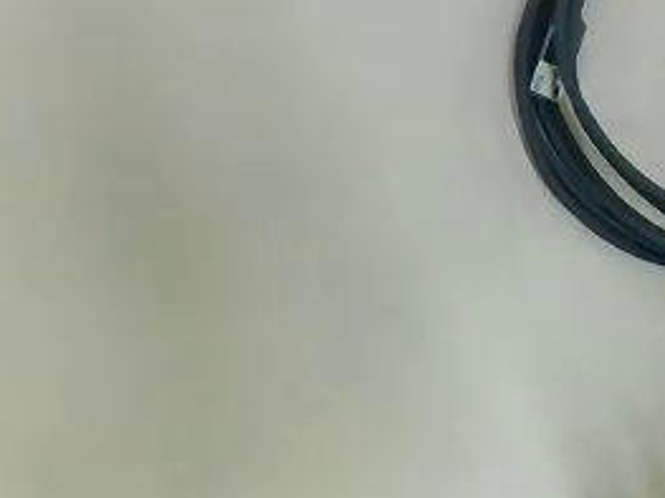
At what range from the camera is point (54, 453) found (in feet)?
1.04

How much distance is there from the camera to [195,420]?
31.8cm

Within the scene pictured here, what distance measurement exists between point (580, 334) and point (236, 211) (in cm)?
13.2

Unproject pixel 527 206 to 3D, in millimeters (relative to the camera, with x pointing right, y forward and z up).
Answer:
(71, 328, 16)

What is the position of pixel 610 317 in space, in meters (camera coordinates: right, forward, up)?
(0.102, 0.324, -0.024)

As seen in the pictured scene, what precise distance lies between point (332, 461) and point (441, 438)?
1.56 inches

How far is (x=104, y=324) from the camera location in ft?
1.06

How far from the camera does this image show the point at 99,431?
31.8cm

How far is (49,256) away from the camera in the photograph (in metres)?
0.33

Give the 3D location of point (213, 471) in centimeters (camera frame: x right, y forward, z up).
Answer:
(-4.2, 31.6, -7.9)

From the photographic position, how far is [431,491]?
316mm

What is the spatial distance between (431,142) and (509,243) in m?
0.05

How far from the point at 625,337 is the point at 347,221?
11.1 centimetres

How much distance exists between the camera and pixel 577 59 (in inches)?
13.19

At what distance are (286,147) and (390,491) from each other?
0.423 ft

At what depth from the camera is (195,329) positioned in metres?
0.32

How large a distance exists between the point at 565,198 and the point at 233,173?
4.72 inches

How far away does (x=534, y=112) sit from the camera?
0.32m
